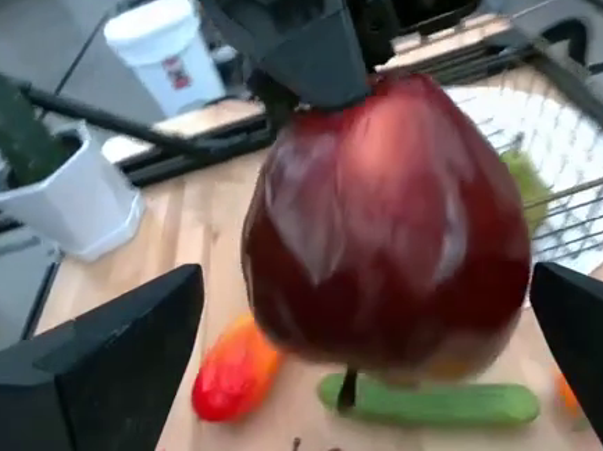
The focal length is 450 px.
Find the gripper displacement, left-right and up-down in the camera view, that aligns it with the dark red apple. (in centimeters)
0.4 cm to the right, 1.1 cm up

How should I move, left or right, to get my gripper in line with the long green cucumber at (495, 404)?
Right

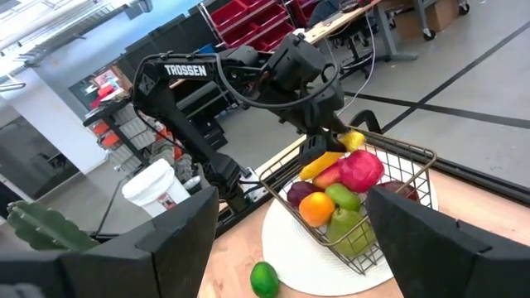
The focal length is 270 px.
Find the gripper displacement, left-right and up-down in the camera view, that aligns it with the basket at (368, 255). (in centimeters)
16.1 cm to the right, 26.4 cm down

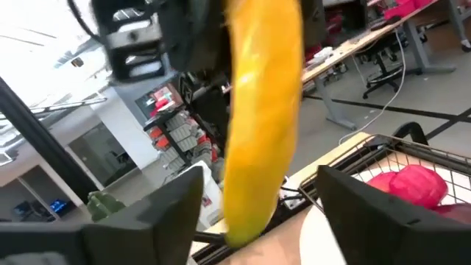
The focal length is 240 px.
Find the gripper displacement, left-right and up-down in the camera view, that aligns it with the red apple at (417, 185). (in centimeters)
29.0 cm to the right, 16.1 cm down

